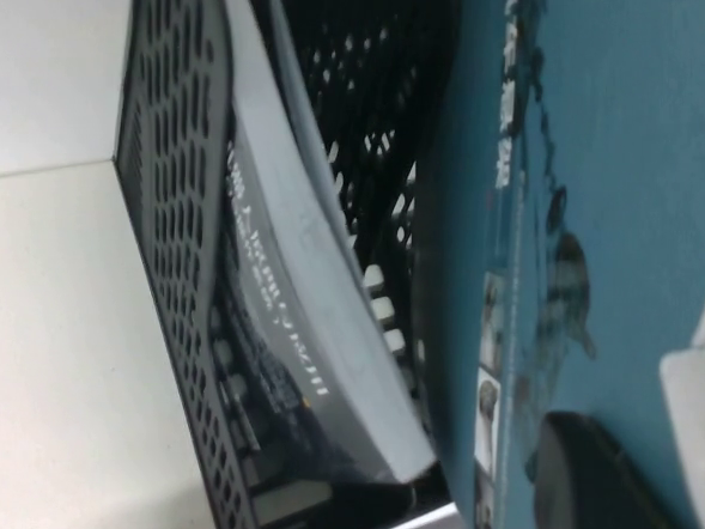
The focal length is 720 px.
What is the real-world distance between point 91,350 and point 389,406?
29.7 cm

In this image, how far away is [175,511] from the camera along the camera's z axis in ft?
1.452

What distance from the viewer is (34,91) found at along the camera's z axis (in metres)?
0.398

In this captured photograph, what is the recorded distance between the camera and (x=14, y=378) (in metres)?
0.434

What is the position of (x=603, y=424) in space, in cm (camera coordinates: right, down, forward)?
(3.5, 2.3, 10.2)

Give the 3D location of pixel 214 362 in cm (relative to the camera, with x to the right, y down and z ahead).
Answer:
(-6.9, 4.9, 36.0)

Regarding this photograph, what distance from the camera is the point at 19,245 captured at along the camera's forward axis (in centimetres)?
46.0

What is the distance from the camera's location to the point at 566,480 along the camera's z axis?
0.089 meters

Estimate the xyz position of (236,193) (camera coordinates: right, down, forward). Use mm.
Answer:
(-39, -24, 246)

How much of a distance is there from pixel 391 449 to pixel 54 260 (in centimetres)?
32.6

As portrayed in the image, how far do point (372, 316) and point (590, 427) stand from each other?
12.0cm

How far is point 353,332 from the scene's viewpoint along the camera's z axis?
0.707 ft

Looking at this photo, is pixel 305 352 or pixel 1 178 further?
pixel 1 178

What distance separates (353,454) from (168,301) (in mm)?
222

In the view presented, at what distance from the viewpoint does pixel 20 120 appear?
41.7cm

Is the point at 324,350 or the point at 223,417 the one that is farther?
the point at 223,417

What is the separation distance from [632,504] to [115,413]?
16.33 inches

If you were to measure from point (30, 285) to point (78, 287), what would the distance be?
0.028m

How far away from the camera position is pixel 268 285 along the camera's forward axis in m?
0.243

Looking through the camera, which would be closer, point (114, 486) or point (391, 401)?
point (391, 401)

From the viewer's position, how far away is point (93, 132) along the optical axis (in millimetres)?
456
